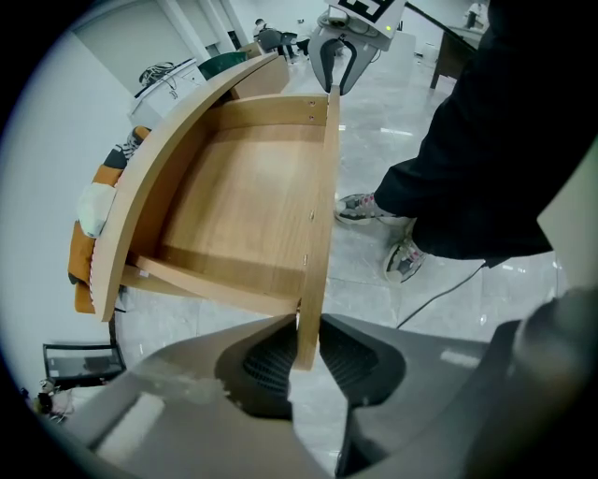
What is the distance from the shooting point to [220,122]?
216mm

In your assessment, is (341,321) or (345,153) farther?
(345,153)

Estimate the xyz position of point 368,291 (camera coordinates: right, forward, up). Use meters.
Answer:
(0.213, 0.426, -0.156)

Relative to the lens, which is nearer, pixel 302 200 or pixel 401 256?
pixel 302 200

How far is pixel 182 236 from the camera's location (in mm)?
181

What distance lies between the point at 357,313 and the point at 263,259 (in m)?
0.39

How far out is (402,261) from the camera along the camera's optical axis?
37.3 centimetres

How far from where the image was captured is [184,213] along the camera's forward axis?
19.1cm

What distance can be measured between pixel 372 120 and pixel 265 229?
0.96 metres

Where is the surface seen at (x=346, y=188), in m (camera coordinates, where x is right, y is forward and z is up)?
(0.173, 0.540, 0.225)

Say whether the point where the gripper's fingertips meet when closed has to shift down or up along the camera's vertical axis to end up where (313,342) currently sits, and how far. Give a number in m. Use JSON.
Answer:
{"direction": "down", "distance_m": 0.022}

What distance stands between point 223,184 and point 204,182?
45 millimetres

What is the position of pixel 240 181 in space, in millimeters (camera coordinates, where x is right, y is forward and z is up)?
(-98, 199, 96)

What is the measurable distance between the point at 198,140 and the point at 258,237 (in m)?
0.27

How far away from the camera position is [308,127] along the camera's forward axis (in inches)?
8.71

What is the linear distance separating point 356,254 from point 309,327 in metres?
0.41

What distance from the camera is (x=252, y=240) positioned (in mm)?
175

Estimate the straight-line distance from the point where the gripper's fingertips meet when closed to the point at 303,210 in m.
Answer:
0.12

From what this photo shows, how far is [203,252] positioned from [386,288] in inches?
19.62

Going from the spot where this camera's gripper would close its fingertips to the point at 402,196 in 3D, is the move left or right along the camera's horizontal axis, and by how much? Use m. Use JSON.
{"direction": "right", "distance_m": 0.251}

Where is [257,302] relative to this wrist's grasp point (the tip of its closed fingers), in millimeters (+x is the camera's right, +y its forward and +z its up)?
(-49, 8, 1)

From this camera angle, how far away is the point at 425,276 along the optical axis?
39.5 cm

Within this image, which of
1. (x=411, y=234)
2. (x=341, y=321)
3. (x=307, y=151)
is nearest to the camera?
(x=341, y=321)

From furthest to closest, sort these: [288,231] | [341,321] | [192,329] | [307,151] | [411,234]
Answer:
[192,329]
[411,234]
[307,151]
[288,231]
[341,321]

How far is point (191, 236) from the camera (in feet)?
0.59

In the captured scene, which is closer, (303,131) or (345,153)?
(303,131)

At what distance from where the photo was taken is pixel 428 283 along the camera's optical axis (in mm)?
386
